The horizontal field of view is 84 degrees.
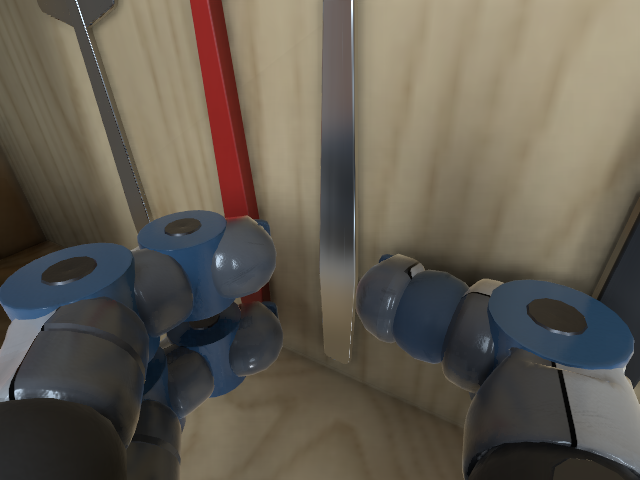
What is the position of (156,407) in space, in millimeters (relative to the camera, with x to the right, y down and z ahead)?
(-37, 38, 81)

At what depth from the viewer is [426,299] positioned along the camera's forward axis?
0.085 metres

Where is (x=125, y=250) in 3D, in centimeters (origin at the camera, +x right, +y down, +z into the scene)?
(-4.2, 0.2, 7.7)

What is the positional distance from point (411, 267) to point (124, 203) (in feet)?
0.523

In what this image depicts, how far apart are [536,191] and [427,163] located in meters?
0.027

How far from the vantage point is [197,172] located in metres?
0.146

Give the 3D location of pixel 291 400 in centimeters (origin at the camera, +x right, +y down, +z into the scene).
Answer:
(-1.2, 6.6, 14.6)

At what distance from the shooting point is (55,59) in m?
0.160

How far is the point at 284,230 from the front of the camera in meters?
0.135

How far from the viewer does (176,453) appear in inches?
3.13

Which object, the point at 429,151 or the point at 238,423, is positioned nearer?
the point at 429,151

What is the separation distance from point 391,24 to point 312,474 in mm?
138

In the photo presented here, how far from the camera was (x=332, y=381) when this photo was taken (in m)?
0.153

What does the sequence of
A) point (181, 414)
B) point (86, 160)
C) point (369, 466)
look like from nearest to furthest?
point (181, 414), point (369, 466), point (86, 160)

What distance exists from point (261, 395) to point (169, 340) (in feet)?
0.214

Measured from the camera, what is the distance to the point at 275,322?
108 mm

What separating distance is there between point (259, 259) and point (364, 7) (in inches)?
2.61

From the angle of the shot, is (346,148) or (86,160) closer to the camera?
(346,148)

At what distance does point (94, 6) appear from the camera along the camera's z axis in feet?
0.424

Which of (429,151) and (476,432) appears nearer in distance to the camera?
(476,432)

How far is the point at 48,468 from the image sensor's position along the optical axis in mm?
40

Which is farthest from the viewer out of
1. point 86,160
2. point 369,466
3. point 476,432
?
point 86,160

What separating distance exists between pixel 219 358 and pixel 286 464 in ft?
0.180
